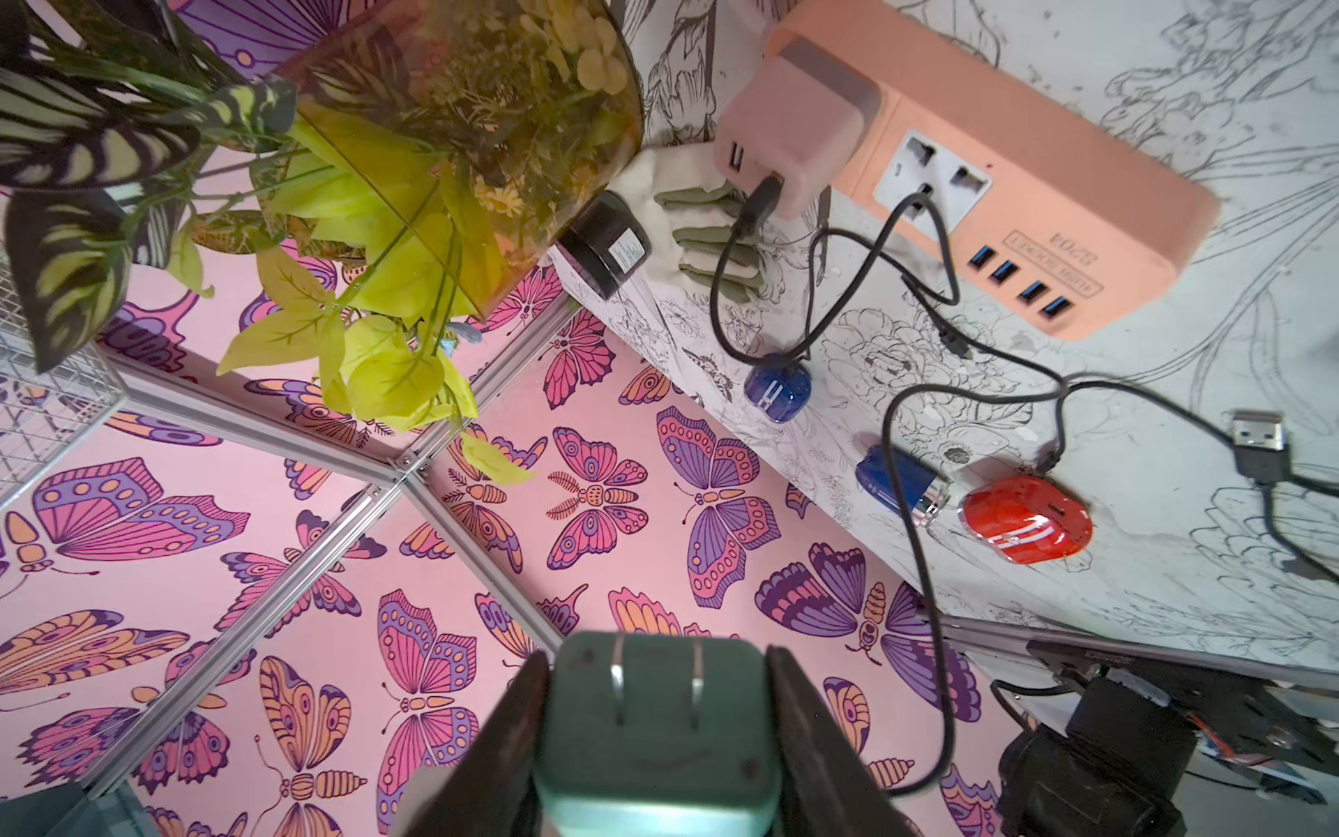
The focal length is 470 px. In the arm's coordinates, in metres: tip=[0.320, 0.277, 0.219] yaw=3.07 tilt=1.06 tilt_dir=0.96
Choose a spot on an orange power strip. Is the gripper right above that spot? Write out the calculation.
Orange power strip: at (1081, 224)
Spot straight below the gripper: (1150, 41)
Gap right in the picture: about 0.021 m, ignoring height (the point only appears left of the landing spot because of the viewpoint)
Gap up in the picture: about -0.028 m
Picture right, in the arm's axes = (cos(yaw), sin(yaw)) = (cos(3.07), sin(3.07)) = (-0.997, 0.072)
Picture up, in the arm's axes = (-sin(yaw), cos(yaw)) = (-0.072, -0.997)
Move = gap right * picture right + gap up * picture up = 0.021 * (-0.997, 0.072) + (-0.028) * (-0.072, -0.997) = (-0.019, 0.029) m
New position = tip + move = (0.320, 0.277) + (-0.019, 0.029) = (0.301, 0.306) m
Distance to move = sqrt((-0.019)^2 + 0.029^2) = 0.035 m
Lined up (within 0.02 m)? 0.035 >= 0.02, so no
